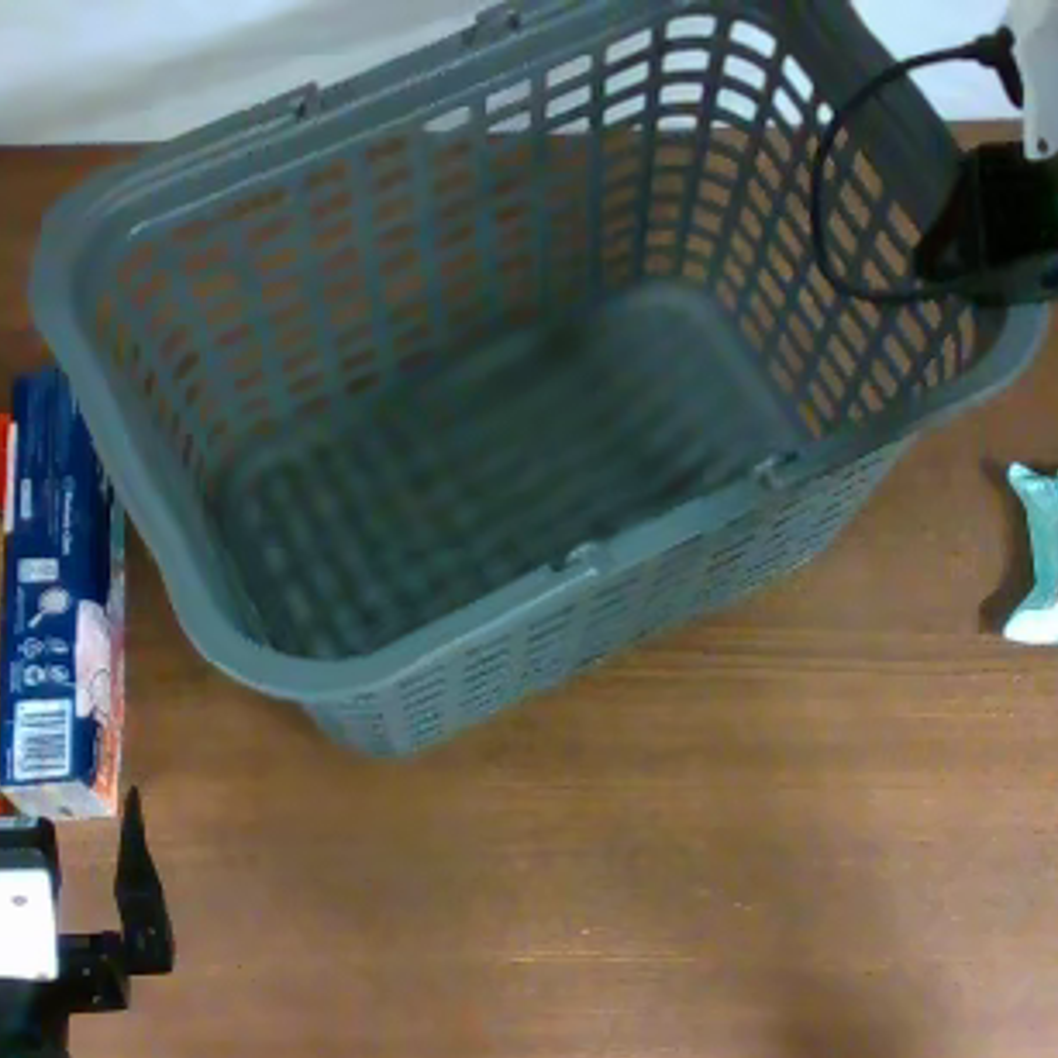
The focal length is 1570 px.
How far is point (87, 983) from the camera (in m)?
0.722
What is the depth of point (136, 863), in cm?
72.8
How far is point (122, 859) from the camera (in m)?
0.730
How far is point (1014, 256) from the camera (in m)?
0.694
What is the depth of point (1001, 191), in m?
0.690
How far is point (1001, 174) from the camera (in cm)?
69.0
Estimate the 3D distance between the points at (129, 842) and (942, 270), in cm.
48.0
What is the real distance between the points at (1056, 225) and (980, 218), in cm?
3.2
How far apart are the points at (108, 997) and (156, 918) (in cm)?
4.6
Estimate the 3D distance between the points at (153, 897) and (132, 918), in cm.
2.0
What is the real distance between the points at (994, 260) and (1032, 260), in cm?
2.0
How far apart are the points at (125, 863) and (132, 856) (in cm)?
0.5
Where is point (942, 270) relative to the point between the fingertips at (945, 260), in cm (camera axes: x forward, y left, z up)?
-2.4, 0.9, -1.1
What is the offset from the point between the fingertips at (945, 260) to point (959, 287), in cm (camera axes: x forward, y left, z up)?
-4.6, 0.7, -2.4
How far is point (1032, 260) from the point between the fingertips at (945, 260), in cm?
10.3
